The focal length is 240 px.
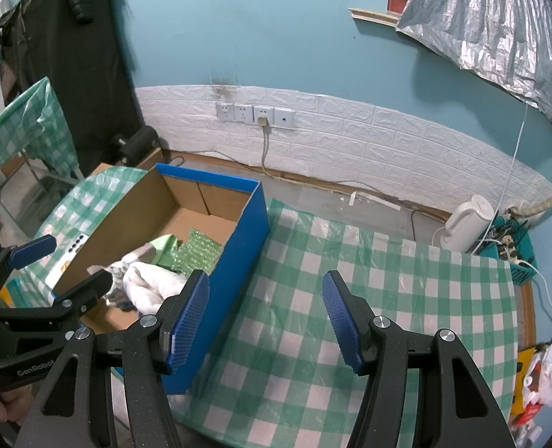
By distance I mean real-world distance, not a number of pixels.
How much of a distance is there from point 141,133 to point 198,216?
0.862 m

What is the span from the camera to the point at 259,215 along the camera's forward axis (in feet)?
1.163

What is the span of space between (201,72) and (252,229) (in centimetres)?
80.6

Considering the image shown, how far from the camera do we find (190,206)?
1.499ft

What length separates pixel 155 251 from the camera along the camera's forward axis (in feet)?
1.093

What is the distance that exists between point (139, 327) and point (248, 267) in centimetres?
29.1

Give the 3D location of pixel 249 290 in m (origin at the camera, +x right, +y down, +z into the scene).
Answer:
(-0.039, 0.101, 0.351)

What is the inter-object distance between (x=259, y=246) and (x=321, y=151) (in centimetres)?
65.4

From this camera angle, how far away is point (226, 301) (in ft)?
1.017

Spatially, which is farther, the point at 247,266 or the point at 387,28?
the point at 387,28

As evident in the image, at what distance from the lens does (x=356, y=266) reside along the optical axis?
1.288 ft

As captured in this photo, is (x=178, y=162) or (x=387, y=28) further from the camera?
(x=178, y=162)

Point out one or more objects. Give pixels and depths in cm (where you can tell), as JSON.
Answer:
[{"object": "green-checked cloth", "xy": [289, 313], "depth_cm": 34.2}, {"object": "plastic bag", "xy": [549, 374]}, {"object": "white kettle", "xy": [465, 224], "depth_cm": 68.2}]

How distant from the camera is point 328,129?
2.707 ft

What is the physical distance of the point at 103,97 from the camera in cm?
76.0

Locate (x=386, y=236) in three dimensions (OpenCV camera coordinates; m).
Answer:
(0.206, 0.024, 0.410)

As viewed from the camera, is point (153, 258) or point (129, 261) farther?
point (153, 258)

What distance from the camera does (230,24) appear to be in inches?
23.44
